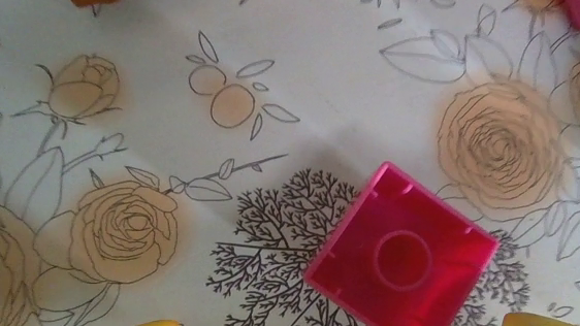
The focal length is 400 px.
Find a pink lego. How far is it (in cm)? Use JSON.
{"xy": [403, 262], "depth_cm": 8.8}
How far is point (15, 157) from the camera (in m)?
0.102
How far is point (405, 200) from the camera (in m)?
0.090
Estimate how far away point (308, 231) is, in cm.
10.7
